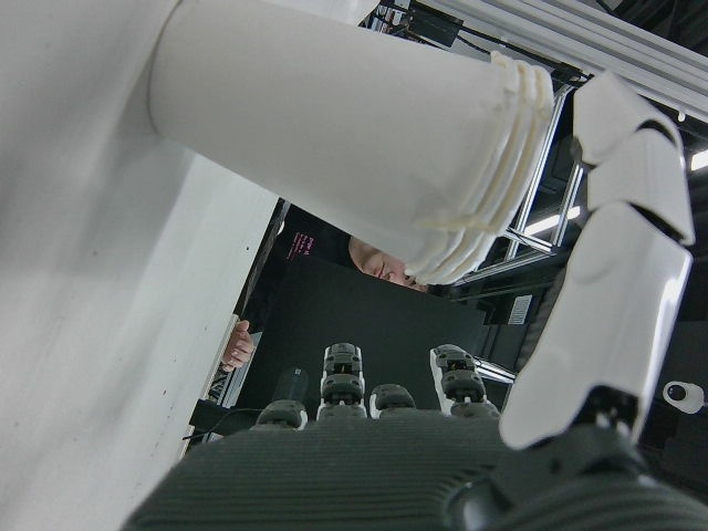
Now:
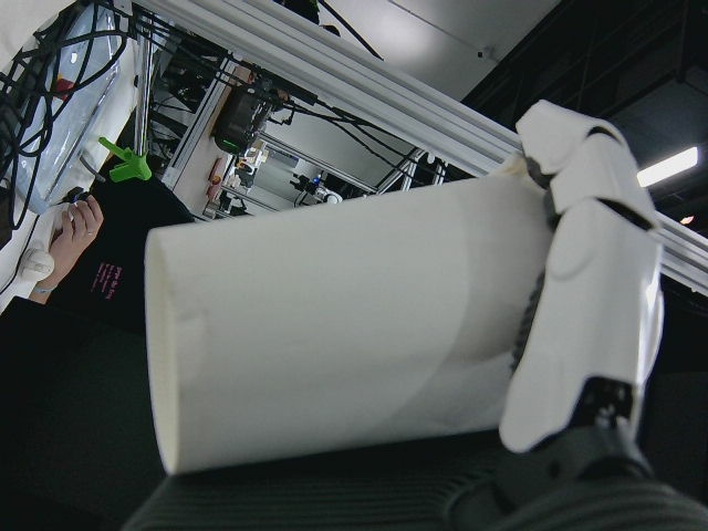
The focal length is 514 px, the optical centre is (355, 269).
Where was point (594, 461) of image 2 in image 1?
on the gripper
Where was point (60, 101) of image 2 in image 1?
hidden
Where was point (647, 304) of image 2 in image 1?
on the gripper
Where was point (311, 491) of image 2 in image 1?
on the gripper
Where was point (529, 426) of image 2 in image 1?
on the gripper
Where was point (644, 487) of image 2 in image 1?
on the gripper
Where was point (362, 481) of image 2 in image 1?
on the gripper
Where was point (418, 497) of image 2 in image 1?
on the gripper
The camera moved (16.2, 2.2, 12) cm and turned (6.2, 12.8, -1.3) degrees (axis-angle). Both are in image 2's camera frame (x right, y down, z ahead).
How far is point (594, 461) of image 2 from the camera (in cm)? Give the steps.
Same point in image 1: it moves with the camera, so can't triangulate
Depth by eye ≈ 7.1 cm
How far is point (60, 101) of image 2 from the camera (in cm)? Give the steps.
Same point in image 1: hidden, so can't triangulate
Depth by eye ≈ 64.1 cm
